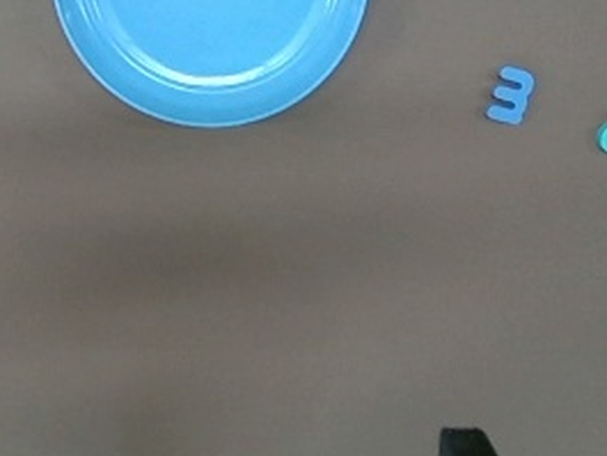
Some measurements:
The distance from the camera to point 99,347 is 643 millimeters.
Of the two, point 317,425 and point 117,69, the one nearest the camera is point 117,69.
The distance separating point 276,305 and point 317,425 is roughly 101 millimeters.
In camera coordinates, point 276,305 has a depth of 644 millimeters.
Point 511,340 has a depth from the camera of 670 millimeters.
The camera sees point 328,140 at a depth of 604 millimeters.
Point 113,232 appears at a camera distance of 613 millimeters.
